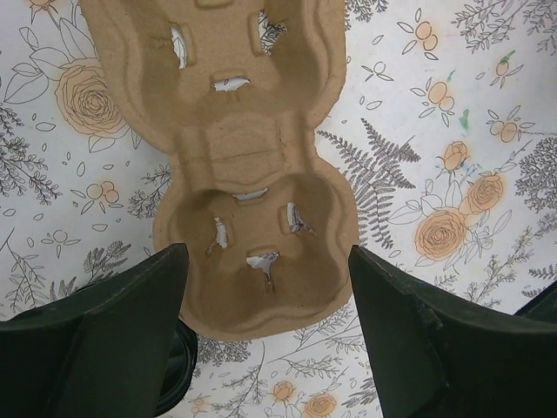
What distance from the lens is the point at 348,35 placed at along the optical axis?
188 millimetres

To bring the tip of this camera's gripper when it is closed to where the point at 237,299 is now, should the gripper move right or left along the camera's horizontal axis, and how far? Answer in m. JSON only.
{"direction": "left", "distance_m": 0.020}

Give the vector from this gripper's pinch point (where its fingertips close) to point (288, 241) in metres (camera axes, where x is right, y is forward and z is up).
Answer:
(0.012, 0.077, -0.002)

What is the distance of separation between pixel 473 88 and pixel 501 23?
0.037 metres

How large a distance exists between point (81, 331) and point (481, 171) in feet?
0.817

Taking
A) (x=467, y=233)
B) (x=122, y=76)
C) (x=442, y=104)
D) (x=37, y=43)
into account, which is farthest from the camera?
(x=467, y=233)

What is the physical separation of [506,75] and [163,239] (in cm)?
22.6

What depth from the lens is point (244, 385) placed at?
0.268 m

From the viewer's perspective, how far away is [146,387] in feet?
0.334

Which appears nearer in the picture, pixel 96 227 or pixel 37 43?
pixel 37 43

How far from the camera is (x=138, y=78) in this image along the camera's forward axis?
0.144 meters

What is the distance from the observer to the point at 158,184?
7.98 inches

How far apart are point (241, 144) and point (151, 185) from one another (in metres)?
0.073

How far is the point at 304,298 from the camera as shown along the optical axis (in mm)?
203

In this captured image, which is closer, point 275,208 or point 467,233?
point 275,208

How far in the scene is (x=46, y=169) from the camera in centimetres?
19.1

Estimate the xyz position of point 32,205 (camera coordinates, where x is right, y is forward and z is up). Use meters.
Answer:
(-0.139, 0.197, 0.004)

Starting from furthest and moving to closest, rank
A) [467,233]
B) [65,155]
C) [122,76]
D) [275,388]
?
[275,388] > [467,233] > [65,155] > [122,76]

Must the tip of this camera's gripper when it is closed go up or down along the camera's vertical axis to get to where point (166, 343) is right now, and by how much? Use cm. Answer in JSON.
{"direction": "down", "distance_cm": 2.9}

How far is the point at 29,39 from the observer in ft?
0.551

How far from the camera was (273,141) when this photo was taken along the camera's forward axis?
160 mm

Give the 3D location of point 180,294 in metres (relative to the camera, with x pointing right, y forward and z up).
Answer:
(-0.037, 0.139, -0.034)

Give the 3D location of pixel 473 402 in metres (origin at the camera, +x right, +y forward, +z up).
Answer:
(0.038, 0.063, -0.036)

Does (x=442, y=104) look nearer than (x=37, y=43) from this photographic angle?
No

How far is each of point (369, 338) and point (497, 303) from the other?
8.59 inches

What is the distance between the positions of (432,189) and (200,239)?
0.157 meters

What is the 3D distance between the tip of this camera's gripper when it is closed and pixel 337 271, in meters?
0.062
